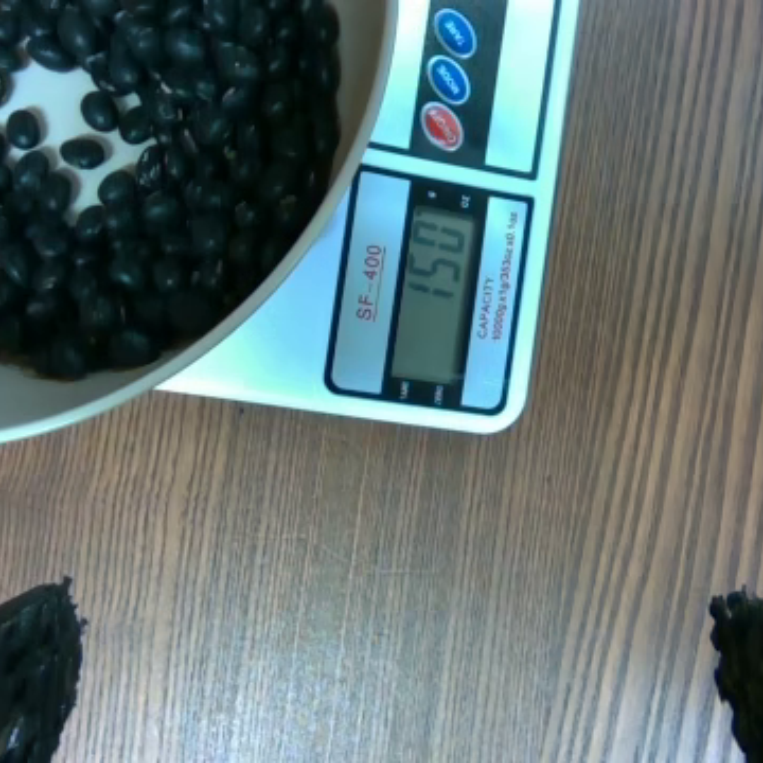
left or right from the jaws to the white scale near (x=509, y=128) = Right
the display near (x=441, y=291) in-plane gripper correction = Right: 0.008 m, up: 0.007 m
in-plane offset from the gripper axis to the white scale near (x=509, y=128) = Right: 0.028 m, up: 0.050 m
